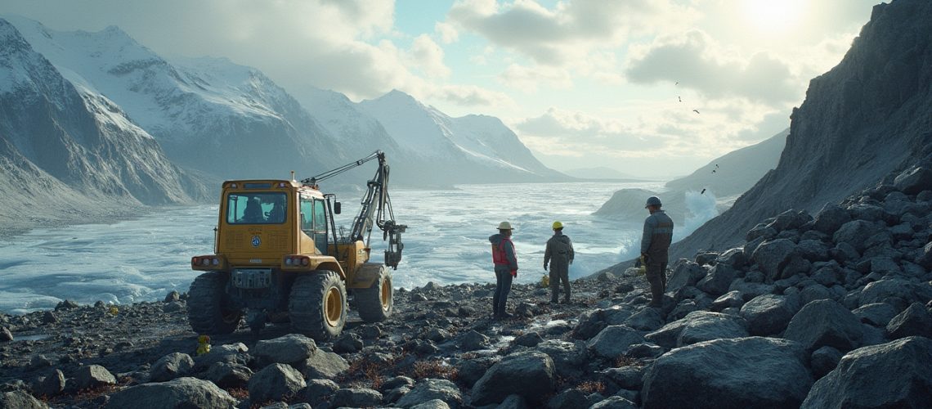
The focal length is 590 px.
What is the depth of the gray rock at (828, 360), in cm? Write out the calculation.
Edges: (812, 373), (843, 352)
Actual size ~ 32.5 cm
Size in the image = sqrt((843 - 812)**2 + (373 - 352)**2) = 37 px
Distance from the camera = focal length * actual size / size in the image = 590 * 32.5 / 37 = 518.2 cm
